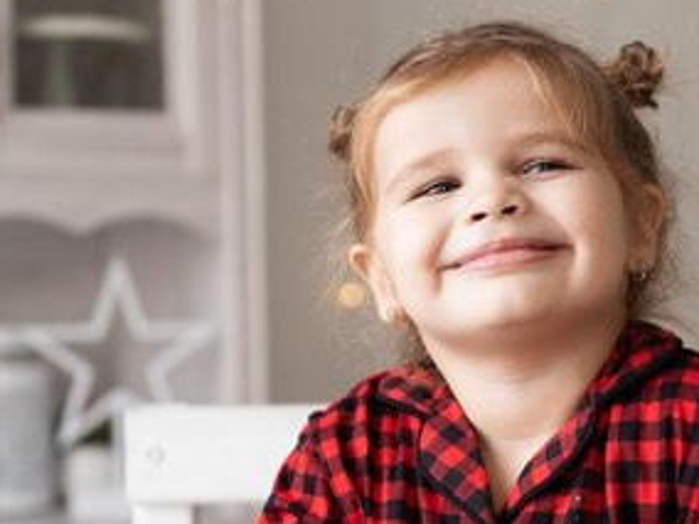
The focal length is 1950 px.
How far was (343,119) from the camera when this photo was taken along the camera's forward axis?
119 centimetres

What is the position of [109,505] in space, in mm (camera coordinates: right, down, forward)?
(-309, 313, 2503)

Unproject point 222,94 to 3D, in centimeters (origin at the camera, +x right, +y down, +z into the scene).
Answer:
(-17, -22, 258)

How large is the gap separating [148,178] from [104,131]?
8cm

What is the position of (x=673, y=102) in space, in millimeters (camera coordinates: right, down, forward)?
(494, -244, 2995)

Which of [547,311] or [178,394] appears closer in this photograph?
[547,311]

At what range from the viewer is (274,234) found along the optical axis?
2.94 metres

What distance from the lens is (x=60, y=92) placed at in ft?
8.19

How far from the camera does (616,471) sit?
41.0 inches

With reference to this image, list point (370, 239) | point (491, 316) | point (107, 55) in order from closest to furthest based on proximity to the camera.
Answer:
point (491, 316) < point (370, 239) < point (107, 55)

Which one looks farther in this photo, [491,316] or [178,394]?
[178,394]

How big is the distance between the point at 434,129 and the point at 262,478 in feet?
0.99

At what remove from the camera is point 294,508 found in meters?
1.08

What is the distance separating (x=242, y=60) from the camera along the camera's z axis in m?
2.59

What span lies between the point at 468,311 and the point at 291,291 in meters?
1.94

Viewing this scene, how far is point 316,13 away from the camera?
295cm

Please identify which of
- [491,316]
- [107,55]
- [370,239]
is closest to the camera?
[491,316]

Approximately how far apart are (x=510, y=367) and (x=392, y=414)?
88 mm

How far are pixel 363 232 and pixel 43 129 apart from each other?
1.33 metres

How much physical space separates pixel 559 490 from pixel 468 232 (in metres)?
0.15

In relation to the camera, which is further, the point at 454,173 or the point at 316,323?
the point at 316,323

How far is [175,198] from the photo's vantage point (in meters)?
2.55

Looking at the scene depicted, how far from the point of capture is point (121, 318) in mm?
2808
